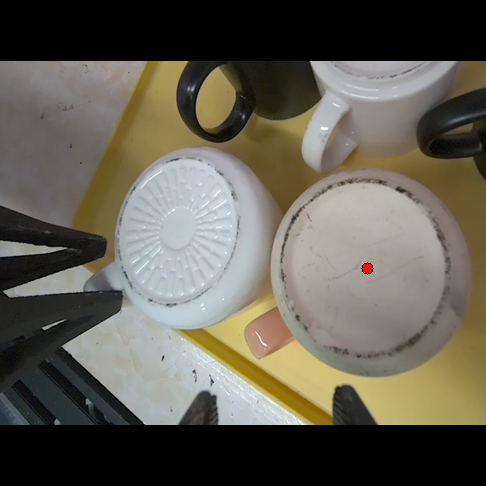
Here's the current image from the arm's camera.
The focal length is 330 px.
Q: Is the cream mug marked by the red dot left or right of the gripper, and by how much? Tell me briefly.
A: About 0.040 m right, I think.
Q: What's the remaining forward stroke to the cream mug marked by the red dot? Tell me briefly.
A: About 0.048 m along the axis.
